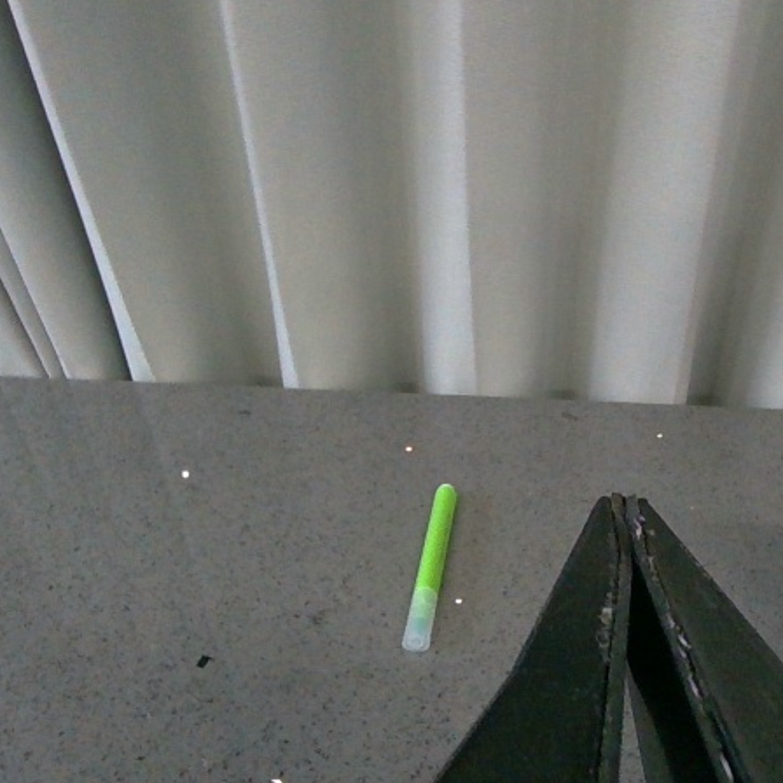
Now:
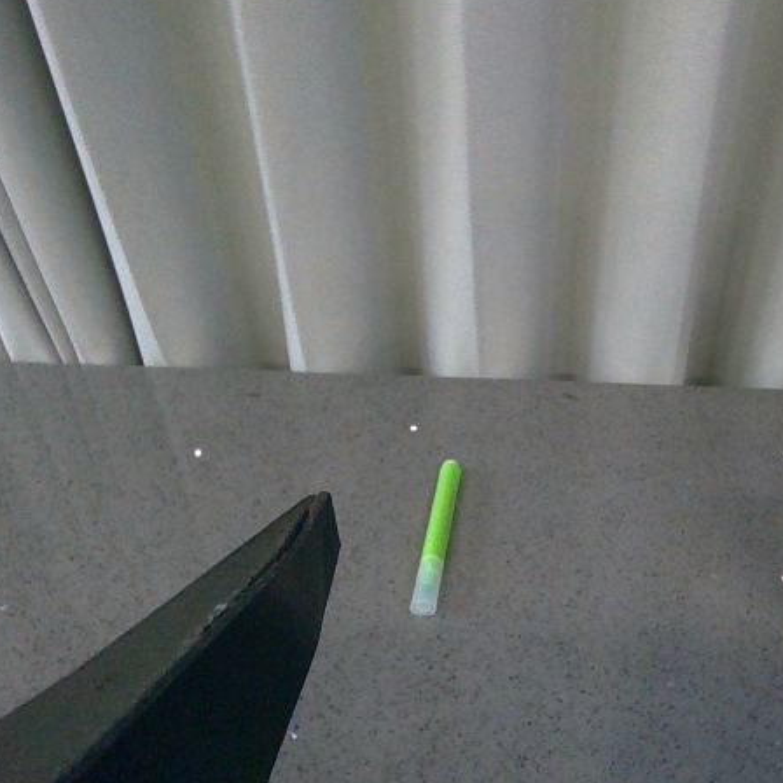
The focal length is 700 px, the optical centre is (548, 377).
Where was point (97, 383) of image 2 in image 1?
[83, 399]
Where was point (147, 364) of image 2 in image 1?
[135, 379]
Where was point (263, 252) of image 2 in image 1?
[254, 266]
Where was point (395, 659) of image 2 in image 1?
[386, 699]
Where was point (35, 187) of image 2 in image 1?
[19, 198]
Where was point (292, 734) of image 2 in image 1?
[277, 782]
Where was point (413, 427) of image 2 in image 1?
[408, 448]
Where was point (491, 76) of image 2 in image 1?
[491, 88]
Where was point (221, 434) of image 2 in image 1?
[209, 454]
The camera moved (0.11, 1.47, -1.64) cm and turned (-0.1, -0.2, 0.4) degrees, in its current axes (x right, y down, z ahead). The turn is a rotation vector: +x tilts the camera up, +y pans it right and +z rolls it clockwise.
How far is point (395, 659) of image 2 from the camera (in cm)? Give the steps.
In image 1: (386, 699)
Lens distortion: small
Without the rotation = (386, 699) rotated by (0.1, 0.2, -0.4) degrees = (391, 698)
Parallax in y = 698 - 659 = 39 px
Pixels from centre = 698 - 377 = 321 px
Depth = (focal length * move down - pixels from centre * move ahead) / parallax = (700 * 1.47 - 321 * (-1.64)) / 39 = (1029 - (-526.44)) / 39 = 1555.44 / 39 = 39.9 cm
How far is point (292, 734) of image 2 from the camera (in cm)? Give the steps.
In image 1: (277, 782)
Lens distortion: small
Without the rotation = (277, 782) rotated by (0.1, 0.2, -0.4) degrees = (283, 782)
Parallax in y = 782 - 734 = 48 px
Pixels from centre = 782 - 377 = 405 px
Depth = (focal length * move down - pixels from centre * move ahead) / parallax = (700 * 1.47 - 405 * (-1.64)) / 48 = (1029 - (-664.2)) / 48 = 1693.2 / 48 = 35.3 cm
